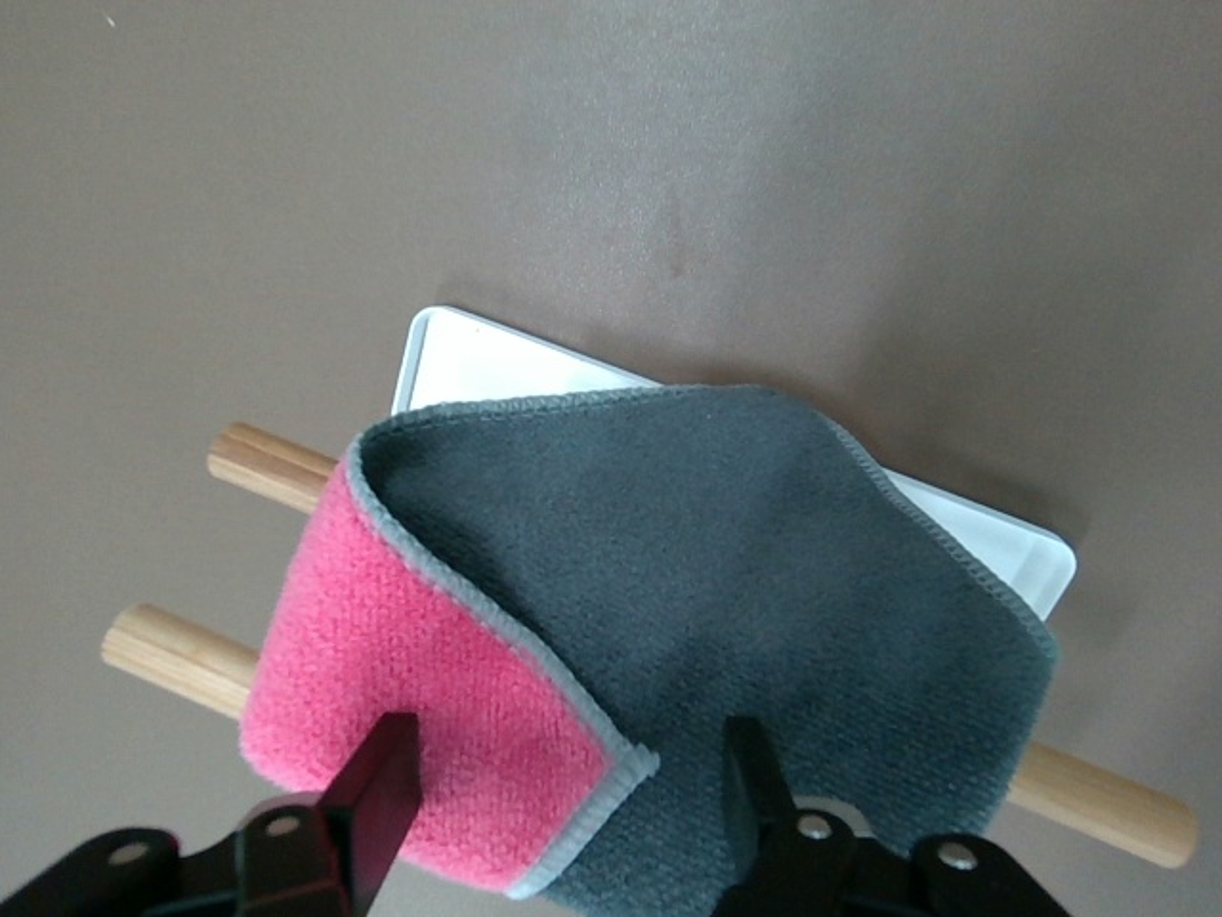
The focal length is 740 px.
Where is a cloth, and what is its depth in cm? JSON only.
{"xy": [728, 535], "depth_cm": 18.0}
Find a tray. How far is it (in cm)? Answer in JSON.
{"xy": [478, 354], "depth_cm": 26.5}
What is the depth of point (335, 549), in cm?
14.6
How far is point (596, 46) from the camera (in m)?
0.231
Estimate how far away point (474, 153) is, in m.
0.248
